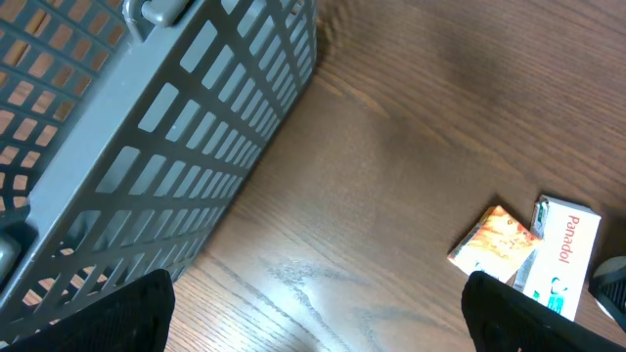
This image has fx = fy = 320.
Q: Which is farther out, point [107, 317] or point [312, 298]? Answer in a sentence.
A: Depth comparison of point [107, 317] and point [312, 298]: the farther is point [312, 298].
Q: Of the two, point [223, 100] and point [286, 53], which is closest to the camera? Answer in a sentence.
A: In this photo, of point [223, 100] and point [286, 53], the one closer to the camera is point [223, 100].
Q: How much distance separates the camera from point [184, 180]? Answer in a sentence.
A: From the lens, point [184, 180] is about 22.6 cm away.
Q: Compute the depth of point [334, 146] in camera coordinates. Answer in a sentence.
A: The camera is separated from point [334, 146] by 38.3 cm.
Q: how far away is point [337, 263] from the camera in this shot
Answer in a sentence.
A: The camera is separated from point [337, 263] by 36.6 cm.
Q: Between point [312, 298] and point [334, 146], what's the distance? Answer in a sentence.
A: The actual distance between point [312, 298] and point [334, 146] is close to 18.0 cm.
